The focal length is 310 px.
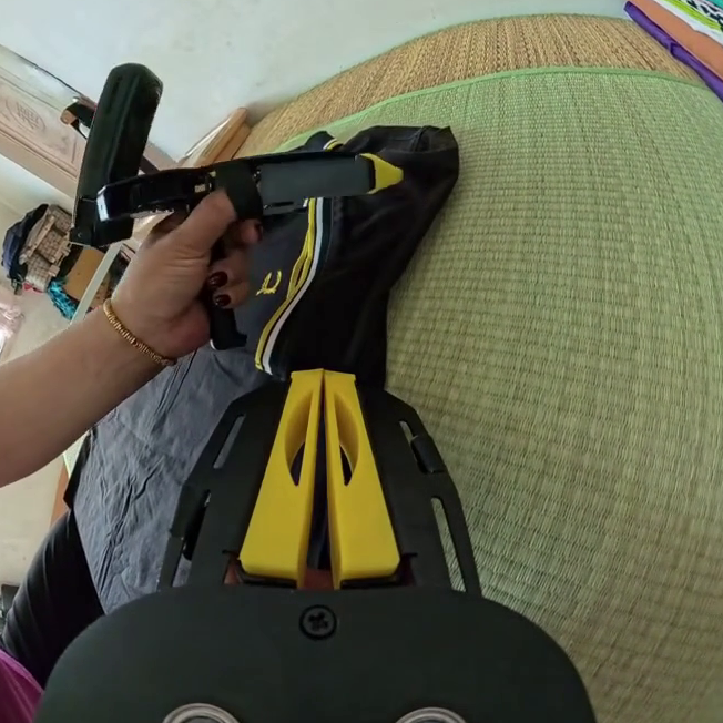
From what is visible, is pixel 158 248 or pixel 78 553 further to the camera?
pixel 78 553

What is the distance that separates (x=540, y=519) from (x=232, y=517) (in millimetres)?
112

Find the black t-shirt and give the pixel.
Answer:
(360,252)

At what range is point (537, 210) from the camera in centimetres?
15.8

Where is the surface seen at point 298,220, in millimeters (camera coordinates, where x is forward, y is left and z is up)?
(278, 57, 136)

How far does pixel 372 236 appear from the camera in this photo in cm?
18.2

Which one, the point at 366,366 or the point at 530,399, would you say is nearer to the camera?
the point at 530,399

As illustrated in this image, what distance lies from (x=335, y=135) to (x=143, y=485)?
0.45 meters

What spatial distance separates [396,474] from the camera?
0.259 ft

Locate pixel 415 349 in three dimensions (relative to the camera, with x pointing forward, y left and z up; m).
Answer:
(0.164, -0.029, 0.006)

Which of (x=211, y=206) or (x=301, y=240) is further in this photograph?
(x=301, y=240)

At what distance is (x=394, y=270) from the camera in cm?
18.2

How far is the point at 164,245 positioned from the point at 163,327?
51 millimetres

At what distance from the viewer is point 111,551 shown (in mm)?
228

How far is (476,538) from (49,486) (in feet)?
11.22

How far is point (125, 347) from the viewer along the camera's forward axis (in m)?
0.16

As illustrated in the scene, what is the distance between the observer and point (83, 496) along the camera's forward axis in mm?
324

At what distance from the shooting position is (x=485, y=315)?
15.1 cm
